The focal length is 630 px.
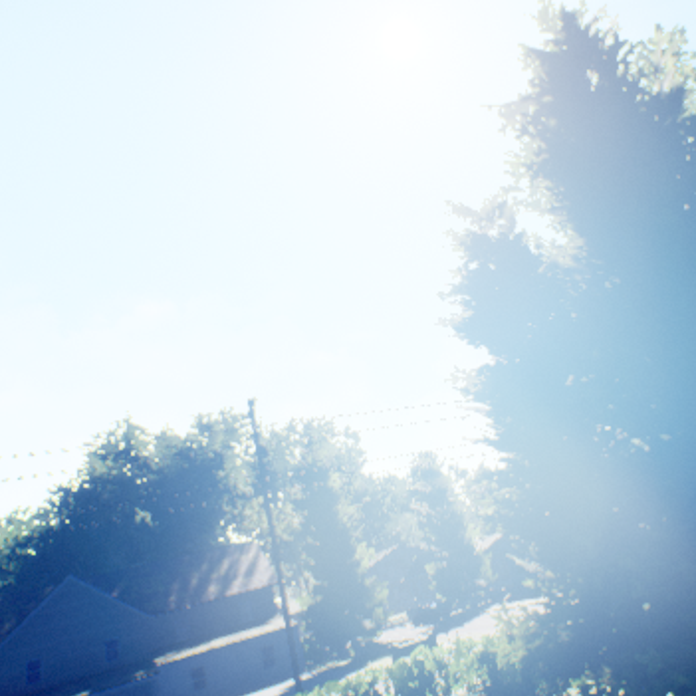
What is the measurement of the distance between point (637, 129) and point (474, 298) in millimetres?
5286

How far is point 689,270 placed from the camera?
9319 mm

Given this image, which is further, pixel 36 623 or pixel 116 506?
pixel 116 506

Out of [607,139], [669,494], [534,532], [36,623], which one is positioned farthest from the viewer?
[36,623]

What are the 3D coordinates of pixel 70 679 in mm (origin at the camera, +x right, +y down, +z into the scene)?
(-19496, 23658, 49881)

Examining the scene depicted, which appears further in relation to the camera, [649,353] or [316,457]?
[316,457]

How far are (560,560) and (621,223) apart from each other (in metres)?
7.31

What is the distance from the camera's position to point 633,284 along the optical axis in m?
10.0

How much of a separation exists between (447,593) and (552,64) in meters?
59.1

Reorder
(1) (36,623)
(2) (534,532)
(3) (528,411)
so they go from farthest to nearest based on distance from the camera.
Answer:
1. (1) (36,623)
2. (3) (528,411)
3. (2) (534,532)

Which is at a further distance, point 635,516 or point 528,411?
point 528,411

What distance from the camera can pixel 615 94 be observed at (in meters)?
11.3

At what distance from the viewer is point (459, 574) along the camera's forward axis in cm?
6191

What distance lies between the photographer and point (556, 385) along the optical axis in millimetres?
13392

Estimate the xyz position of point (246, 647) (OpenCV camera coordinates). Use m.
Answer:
(-7.11, 22.12, 49.75)

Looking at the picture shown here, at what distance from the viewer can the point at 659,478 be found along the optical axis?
9.85 meters

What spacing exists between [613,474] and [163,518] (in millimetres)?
60576

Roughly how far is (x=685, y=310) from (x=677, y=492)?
2788 millimetres

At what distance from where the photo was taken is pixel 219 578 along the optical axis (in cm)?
5740

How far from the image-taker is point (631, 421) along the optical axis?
10621 mm

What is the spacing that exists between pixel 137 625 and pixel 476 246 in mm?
48276

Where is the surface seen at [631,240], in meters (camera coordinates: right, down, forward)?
(4.80, -1.81, 10.09)

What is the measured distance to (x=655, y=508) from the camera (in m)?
10.3
